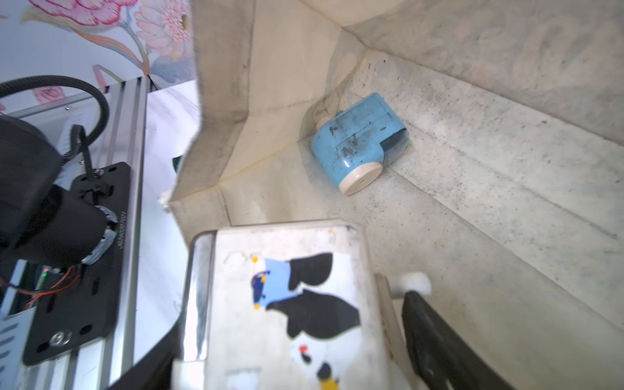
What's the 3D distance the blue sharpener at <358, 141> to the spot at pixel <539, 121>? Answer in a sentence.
The spot at pixel <539, 121> lies at a distance from the blue sharpener at <358, 141> of about 5.8 inches.

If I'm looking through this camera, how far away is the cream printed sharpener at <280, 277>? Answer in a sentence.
From the lens, the cream printed sharpener at <280, 277> is about 2.7 inches away.

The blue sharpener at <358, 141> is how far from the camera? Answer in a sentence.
In camera coordinates, the blue sharpener at <358, 141> has a depth of 8.4 inches.

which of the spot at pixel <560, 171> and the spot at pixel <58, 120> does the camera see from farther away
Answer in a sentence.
As for the spot at pixel <560, 171> and the spot at pixel <58, 120>, the farther away is the spot at pixel <58, 120>.

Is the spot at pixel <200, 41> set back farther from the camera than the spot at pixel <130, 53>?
No.

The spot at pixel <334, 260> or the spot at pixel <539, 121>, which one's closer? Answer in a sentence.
Comparing the spot at pixel <539, 121> and the spot at pixel <334, 260>, the smaller distance from the camera belongs to the spot at pixel <334, 260>.

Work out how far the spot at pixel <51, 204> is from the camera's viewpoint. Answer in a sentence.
The camera sees the spot at pixel <51, 204> at a depth of 7.2 inches.

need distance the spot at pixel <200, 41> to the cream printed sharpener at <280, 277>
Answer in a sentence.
The 3D distance between the spot at pixel <200, 41> and the cream printed sharpener at <280, 277> comes to 3.1 inches.

